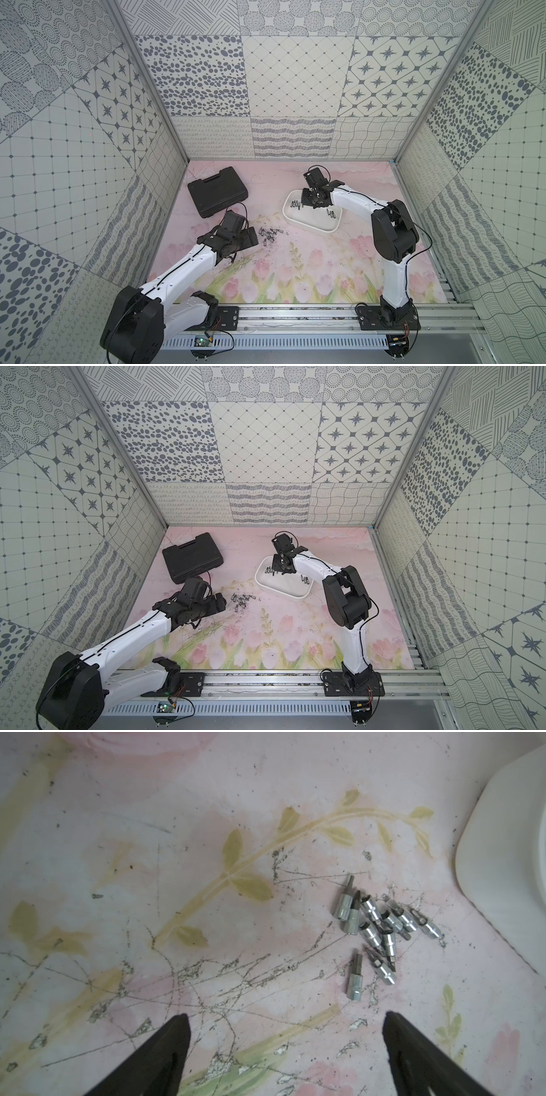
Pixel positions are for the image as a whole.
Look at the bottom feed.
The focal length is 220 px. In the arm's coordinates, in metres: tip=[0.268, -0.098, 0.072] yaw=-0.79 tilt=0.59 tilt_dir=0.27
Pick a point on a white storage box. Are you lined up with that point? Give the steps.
White storage box: pixel (502, 883)
Spot straight below the gripper: (261, 985)
Gap right in the picture ≈ 0.181 m
Gap up in the picture ≈ 0.067 m
Picture right, in the arm's axes = (cos(yaw), sin(yaw)) = (cos(-0.79), sin(-0.79)) = (0.704, -0.710)
Picture up, in the arm's axes = (-sin(yaw), cos(yaw)) = (0.710, 0.704)
Move = gap right × picture right + gap up × picture up = 0.181 × (0.704, -0.710) + 0.067 × (0.710, 0.704) = (0.175, -0.081) m
New position = tip + move = (0.268, -0.098) + (0.175, -0.081) = (0.443, -0.179) m
Length of the move = √(0.175² + (-0.081)²) = 0.193 m
Lined up (within 0.02 m)? 0.193 ≥ 0.02, so no
